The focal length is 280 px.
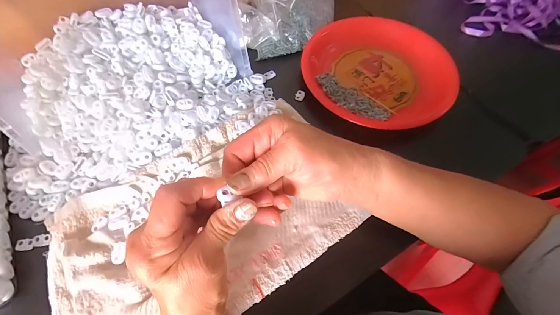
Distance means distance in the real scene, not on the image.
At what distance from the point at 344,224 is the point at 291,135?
15.0cm

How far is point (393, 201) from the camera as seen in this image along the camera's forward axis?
0.269 metres

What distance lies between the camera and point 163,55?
395mm

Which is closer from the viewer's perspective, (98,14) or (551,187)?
(98,14)

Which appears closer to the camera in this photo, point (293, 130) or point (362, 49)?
point (293, 130)

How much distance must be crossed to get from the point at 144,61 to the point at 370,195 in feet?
1.148

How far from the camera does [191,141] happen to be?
35.7cm

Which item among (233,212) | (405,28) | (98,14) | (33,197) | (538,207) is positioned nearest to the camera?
(233,212)

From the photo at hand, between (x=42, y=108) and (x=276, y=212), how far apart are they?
32.7cm

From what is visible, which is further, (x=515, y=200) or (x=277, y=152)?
(x=515, y=200)

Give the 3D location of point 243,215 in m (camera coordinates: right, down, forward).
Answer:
(-0.028, 0.044, 0.214)

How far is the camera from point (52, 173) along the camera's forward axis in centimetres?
34.2

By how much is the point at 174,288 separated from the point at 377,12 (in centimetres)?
90.0

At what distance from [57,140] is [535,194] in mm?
1186

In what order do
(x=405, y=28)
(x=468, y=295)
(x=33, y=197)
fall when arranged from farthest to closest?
(x=468, y=295), (x=405, y=28), (x=33, y=197)

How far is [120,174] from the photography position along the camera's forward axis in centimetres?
33.8

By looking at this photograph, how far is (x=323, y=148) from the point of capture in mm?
231

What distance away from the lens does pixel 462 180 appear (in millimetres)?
280

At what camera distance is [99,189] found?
339 millimetres

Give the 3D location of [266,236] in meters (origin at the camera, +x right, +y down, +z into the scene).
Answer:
(-0.015, 0.088, 0.316)

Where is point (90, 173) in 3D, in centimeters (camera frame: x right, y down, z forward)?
(-22.5, 1.9, 33.6)

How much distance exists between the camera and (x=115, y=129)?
35.6cm
